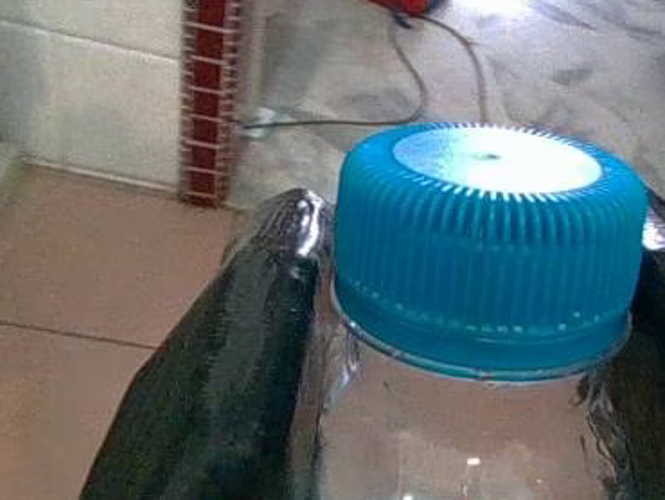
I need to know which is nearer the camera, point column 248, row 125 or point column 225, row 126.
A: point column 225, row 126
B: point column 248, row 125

A

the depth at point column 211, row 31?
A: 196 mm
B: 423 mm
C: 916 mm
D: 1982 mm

C

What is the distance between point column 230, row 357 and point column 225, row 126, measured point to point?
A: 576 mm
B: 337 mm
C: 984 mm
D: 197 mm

C

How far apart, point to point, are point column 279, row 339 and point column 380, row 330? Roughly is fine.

10 mm

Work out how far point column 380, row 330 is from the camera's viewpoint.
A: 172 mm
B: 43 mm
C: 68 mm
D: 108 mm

C

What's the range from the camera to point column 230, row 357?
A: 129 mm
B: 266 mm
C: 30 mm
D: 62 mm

D

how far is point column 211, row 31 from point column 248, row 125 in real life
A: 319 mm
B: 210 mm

A

